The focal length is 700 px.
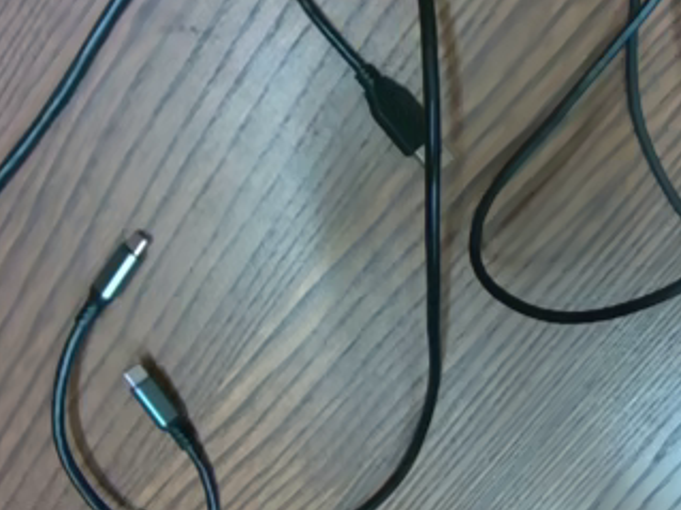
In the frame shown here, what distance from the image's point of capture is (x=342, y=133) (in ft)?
0.914

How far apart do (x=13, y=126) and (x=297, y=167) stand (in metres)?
0.109

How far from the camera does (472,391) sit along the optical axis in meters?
0.294

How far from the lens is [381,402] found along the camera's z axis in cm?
29.9

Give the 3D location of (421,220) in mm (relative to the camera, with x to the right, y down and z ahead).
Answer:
(34, -14, 282)

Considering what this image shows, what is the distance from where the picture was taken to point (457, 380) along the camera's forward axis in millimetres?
293

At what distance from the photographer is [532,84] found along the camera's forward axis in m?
0.267

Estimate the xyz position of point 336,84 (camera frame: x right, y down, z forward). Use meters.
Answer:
(0.000, -0.066, 0.276)

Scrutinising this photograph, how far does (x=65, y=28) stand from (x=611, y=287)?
235 mm

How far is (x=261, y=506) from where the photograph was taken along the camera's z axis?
0.314m

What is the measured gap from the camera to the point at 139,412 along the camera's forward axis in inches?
12.27

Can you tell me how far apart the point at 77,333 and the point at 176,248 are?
2.08 inches

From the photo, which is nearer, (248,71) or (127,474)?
(248,71)

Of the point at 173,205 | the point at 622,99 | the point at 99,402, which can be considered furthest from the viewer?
the point at 99,402

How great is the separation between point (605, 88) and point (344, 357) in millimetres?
153

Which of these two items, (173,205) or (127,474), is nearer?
(173,205)

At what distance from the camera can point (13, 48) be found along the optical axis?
287 millimetres

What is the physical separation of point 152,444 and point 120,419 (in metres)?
0.017

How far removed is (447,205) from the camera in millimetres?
280

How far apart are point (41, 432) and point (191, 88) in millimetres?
162

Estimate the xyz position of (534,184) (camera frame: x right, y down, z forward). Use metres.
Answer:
(0.079, -0.029, 0.274)

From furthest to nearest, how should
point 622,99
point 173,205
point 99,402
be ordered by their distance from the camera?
point 99,402 > point 173,205 > point 622,99
